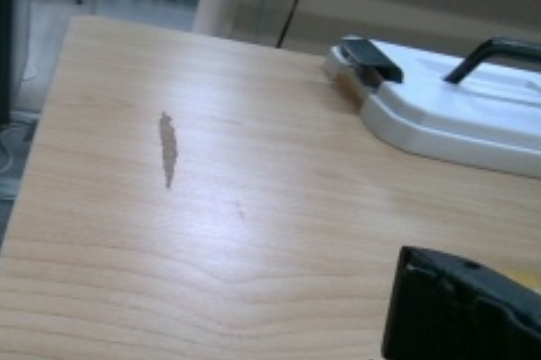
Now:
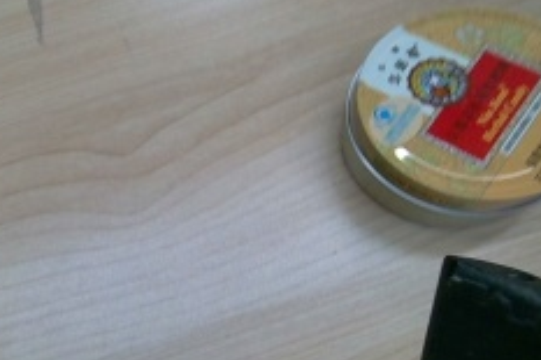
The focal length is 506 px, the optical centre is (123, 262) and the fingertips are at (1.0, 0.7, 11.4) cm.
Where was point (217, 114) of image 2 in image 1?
[316, 286]
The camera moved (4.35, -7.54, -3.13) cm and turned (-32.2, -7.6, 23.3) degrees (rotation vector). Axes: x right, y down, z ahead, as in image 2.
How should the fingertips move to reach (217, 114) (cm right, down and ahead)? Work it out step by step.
Same point in image 1: (316, 286)
Lens distortion: small
Without the rotation = (316, 286) rotated by (32.2, 7.6, -23.3) degrees = (371, -152)
Parallax in y = -152 − 114 = -266 px
Pixels from centre = -152 − 262 = -414 px
Depth = (focal length × move down − pixels from centre × move ahead) / parallax = (506 × (-7.54) − (-414) × (-3.13)) / (-266) = (-3815.24 − 1295.82) / (-266) = -5111.06 / (-266) = 19.2 cm
Right of the camera = (x − centre x) × depth / focal length = (217 − 123) × 19.2 / 506 = 3.6 cm
Down from the camera = (y − centre y) × depth / focal length = (114 − 262) × 19.2 / 506 = -5.6 cm
From the fingertips = (right, down, depth) − fingertips = (3.6, -5.6, 19.2) − (1.0, 0.7, 11.4) = (2.6, -6.3, 7.8) cm
Between the fingers? no
